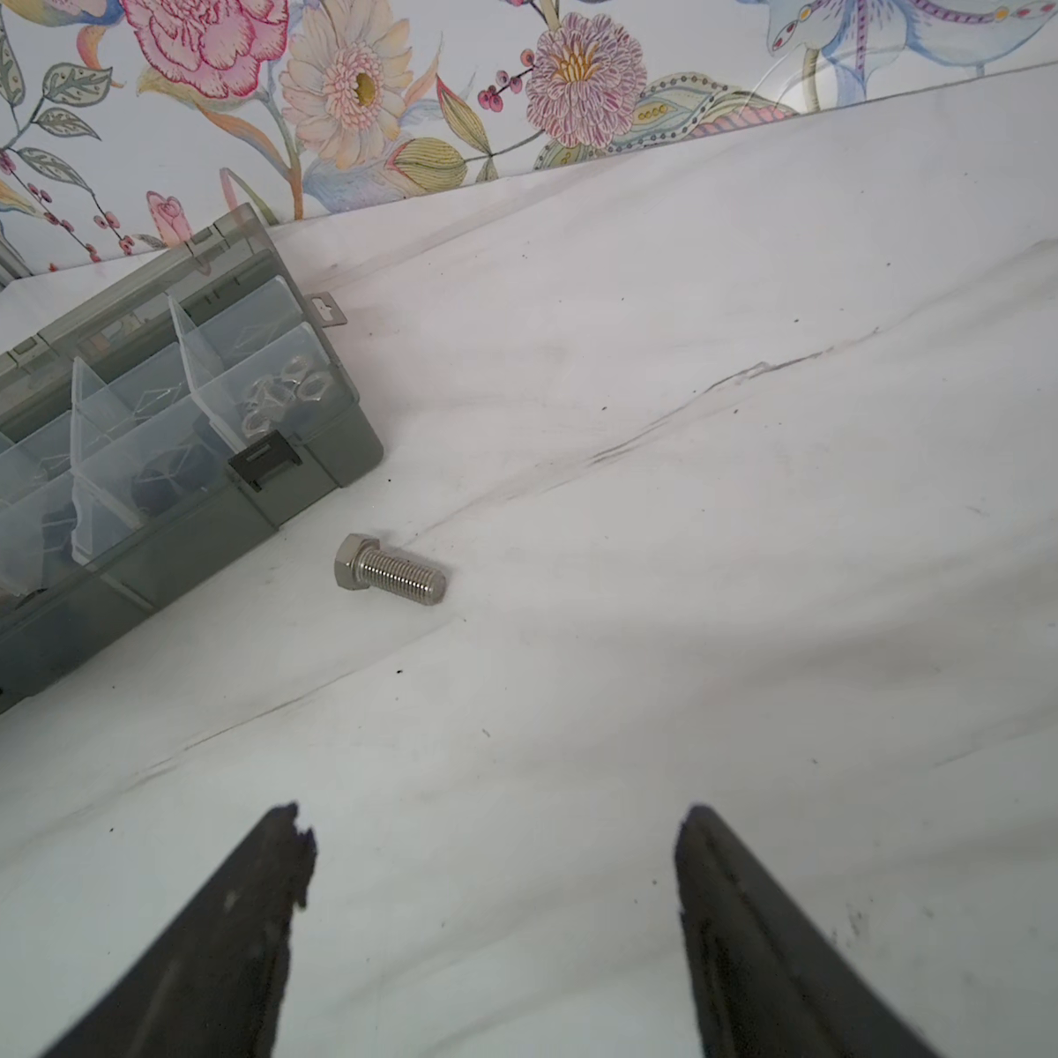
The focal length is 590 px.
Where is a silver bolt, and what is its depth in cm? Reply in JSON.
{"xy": [367, 567], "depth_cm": 27.0}
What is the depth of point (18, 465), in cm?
35.9
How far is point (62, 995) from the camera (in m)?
0.22
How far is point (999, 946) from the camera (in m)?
0.15
